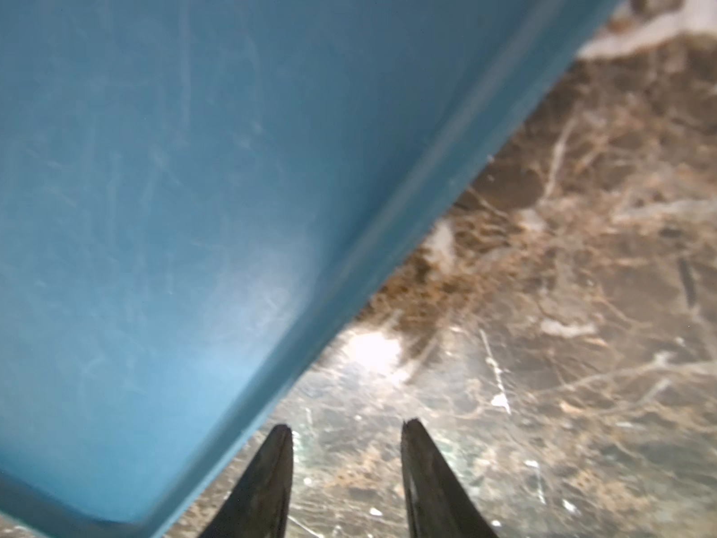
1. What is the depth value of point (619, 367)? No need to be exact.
98 mm
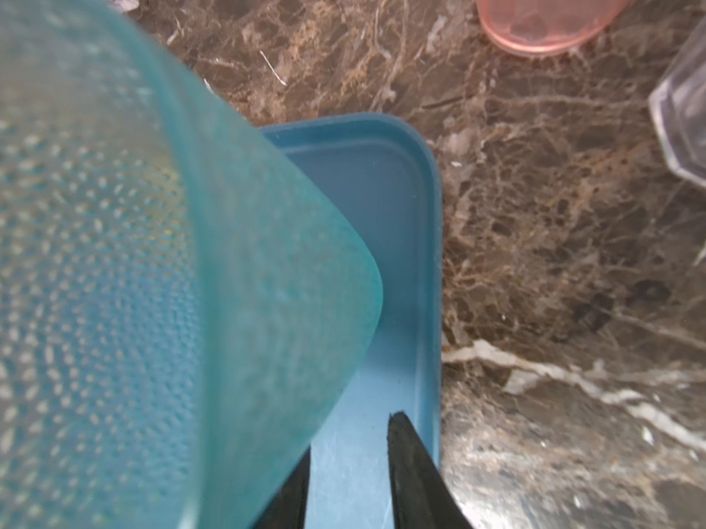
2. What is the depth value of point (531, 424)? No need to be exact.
118 mm
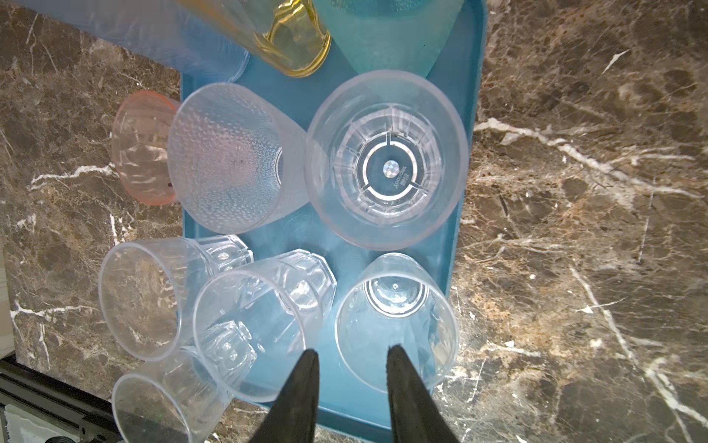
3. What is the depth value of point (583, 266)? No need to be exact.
193 mm
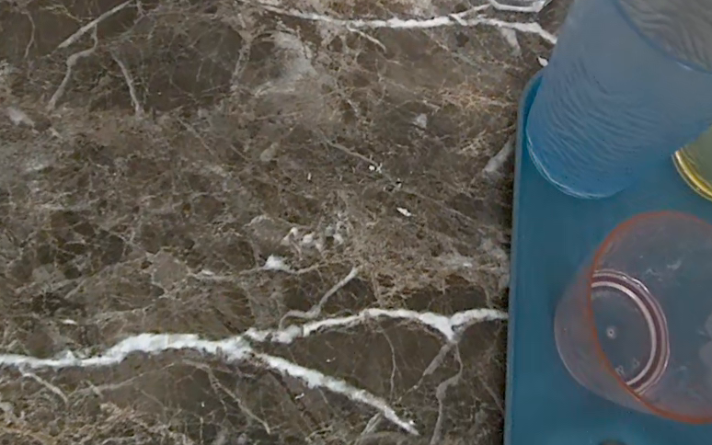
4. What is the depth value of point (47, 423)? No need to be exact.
299 mm
